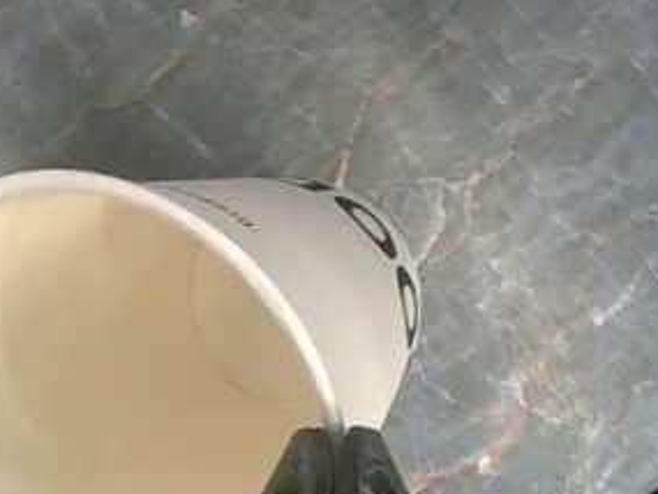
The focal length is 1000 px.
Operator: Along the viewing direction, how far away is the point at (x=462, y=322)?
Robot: 31.9 cm
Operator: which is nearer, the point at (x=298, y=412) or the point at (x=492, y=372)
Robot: The point at (x=298, y=412)
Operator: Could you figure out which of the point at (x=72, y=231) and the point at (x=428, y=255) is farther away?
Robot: The point at (x=428, y=255)
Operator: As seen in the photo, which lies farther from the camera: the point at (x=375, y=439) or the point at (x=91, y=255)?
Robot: The point at (x=91, y=255)
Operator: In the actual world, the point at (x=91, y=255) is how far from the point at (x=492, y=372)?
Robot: 16.3 cm
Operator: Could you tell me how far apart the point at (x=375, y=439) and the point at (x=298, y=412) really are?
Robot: 10.8 cm
